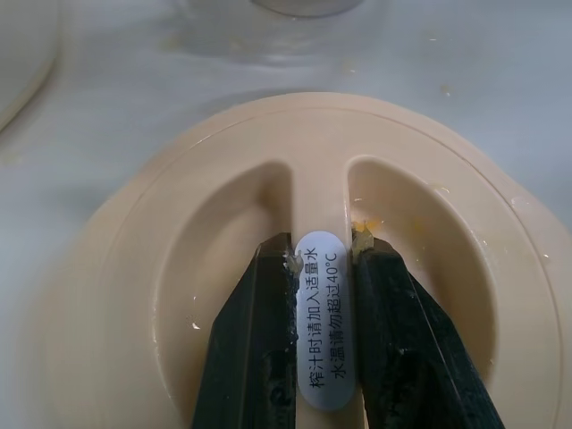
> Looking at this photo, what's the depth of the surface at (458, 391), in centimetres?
Relative to the camera, the surface at (458, 391) sits at a depth of 5.5 centimetres.
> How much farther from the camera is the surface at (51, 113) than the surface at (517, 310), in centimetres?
The surface at (51, 113) is more remote from the camera than the surface at (517, 310) by 4.5 centimetres.
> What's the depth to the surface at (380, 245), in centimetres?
The distance from the camera to the surface at (380, 245) comes out to 8.9 centimetres.
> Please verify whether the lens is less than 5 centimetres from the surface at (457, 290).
No.
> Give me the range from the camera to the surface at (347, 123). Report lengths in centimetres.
The estimated depth of the surface at (347, 123) from the camera is 11.2 centimetres.
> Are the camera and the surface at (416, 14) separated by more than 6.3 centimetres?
Yes.
